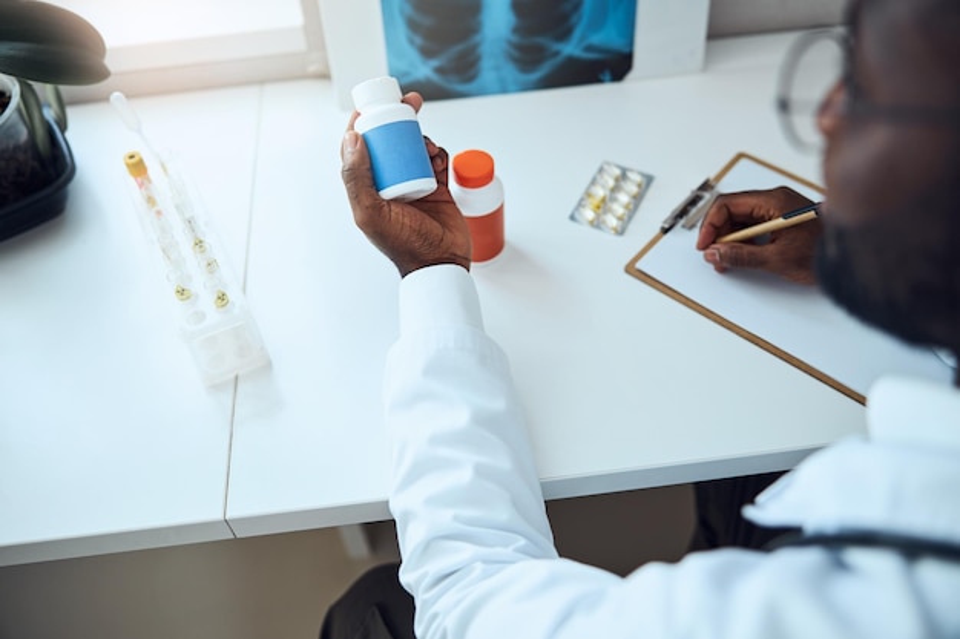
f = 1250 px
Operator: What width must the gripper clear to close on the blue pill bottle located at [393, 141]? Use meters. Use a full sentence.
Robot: In reality, the blue pill bottle located at [393, 141] is 0.041 meters wide.
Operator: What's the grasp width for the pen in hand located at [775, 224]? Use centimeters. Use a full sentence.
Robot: The span of the pen in hand located at [775, 224] from edge to edge is 0.9 centimeters.
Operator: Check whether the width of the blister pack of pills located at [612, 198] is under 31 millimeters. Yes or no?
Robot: no
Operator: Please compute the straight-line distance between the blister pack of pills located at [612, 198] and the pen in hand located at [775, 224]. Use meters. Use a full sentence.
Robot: The segment joining the blister pack of pills located at [612, 198] and the pen in hand located at [775, 224] has a length of 0.156 meters.
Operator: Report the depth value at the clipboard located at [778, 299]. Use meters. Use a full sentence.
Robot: From the viewpoint of this photo, the clipboard located at [778, 299] is 0.982 meters away.
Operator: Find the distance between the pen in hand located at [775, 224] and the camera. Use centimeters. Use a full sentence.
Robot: From the viewpoint of this photo, the pen in hand located at [775, 224] is 96.0 centimeters away.
